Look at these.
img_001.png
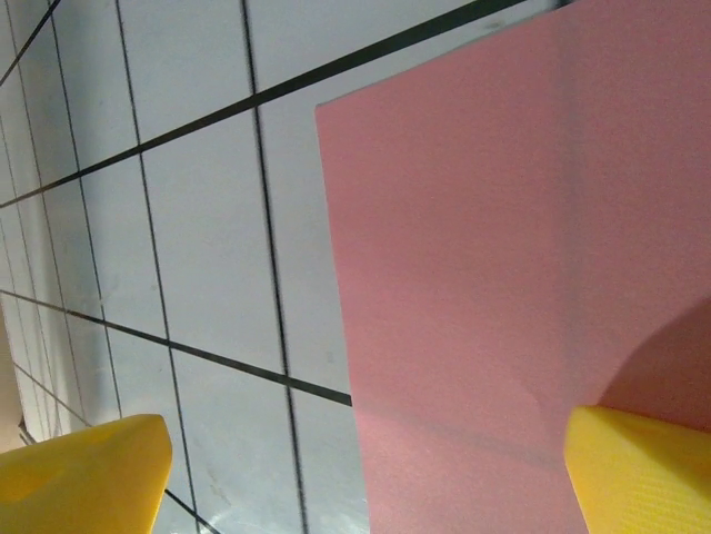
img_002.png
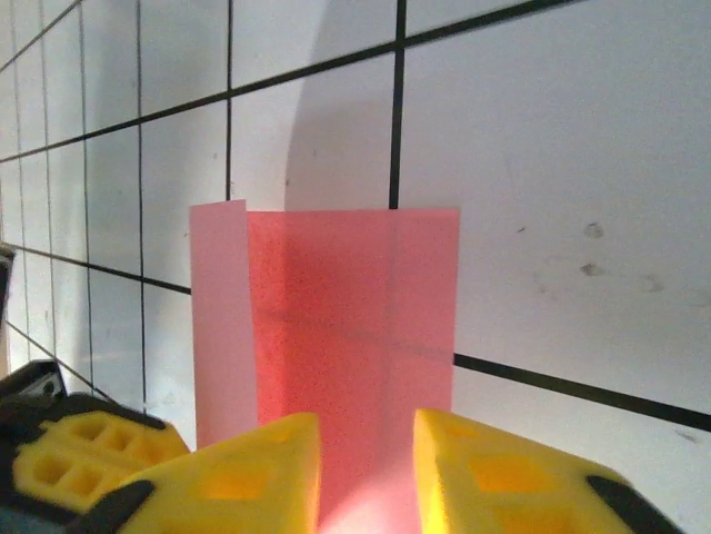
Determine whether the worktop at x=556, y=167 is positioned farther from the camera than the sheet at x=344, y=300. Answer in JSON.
{"estimate": false}
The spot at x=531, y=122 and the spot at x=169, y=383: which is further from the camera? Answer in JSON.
{"estimate": "spot at x=169, y=383"}
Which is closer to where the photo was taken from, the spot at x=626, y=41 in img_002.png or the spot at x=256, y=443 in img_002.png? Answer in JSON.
{"estimate": "spot at x=256, y=443 in img_002.png"}
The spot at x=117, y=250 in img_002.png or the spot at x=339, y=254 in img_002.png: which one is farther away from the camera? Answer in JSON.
{"estimate": "spot at x=117, y=250 in img_002.png"}
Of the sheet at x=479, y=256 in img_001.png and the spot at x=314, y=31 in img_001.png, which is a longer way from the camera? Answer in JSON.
{"estimate": "spot at x=314, y=31 in img_001.png"}
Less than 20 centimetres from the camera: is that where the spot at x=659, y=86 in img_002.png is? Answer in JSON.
{"estimate": true}
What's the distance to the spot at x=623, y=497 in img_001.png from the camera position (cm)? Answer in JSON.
{"estimate_cm": 7.4}
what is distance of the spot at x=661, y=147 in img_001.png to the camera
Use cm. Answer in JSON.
{"estimate_cm": 7.5}
